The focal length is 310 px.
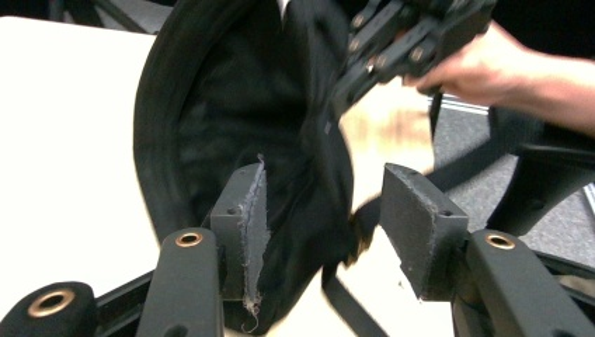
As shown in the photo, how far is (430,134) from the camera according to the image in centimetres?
33.8

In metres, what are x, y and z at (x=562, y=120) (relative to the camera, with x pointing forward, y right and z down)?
(0.295, 0.258, -0.047)

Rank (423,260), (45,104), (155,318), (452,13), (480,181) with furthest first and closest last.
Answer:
(480,181), (45,104), (452,13), (423,260), (155,318)

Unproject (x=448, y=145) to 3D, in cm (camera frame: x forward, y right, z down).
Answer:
(120.8, 59.9, -9.3)

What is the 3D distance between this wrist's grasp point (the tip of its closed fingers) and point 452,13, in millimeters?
161

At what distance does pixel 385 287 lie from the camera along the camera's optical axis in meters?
0.244

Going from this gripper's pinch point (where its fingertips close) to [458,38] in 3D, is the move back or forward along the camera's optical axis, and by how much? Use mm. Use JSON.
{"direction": "forward", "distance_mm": 89}

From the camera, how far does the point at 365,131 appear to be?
33.5 centimetres

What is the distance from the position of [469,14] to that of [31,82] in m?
0.448

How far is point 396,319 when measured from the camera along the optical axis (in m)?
0.231

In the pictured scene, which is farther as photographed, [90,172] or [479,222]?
[479,222]

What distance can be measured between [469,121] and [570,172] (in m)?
1.012

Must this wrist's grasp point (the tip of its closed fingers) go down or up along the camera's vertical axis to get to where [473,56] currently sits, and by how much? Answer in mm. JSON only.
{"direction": "up", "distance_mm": 97}

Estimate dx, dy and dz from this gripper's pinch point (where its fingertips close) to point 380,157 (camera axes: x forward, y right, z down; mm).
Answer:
(202, 77, -19)

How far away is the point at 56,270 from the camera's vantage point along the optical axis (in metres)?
0.238

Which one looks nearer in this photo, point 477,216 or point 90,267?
point 90,267

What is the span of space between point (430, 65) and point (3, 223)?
0.360 metres

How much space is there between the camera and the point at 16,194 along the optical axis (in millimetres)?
272

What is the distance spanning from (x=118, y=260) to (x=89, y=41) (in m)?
0.313

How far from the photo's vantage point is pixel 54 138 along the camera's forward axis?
1.014 ft

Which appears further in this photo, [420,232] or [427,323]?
[427,323]

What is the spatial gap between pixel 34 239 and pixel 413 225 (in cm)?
30.4

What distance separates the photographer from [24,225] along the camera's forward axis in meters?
0.257

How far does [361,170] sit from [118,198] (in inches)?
9.05

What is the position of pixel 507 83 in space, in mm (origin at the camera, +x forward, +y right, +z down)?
(263, 182, -74)

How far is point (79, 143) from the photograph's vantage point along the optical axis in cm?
30.7

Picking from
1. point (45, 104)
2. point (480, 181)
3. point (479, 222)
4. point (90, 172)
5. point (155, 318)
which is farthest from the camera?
point (480, 181)
